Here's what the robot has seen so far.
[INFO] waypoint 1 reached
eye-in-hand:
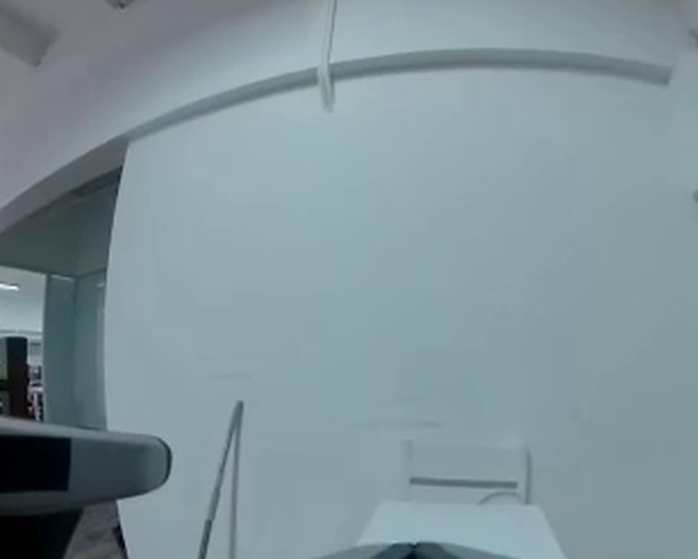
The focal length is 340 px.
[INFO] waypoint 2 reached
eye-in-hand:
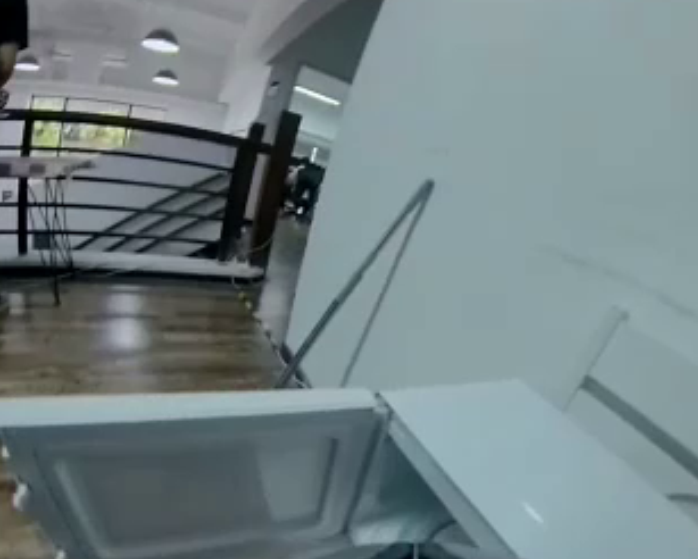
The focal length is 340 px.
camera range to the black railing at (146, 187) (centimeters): 237.4
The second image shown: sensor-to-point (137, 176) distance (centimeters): 229.6
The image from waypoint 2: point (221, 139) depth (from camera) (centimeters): 230.7
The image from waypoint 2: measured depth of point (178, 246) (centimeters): 265.0
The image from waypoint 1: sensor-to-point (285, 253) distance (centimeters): 114.2
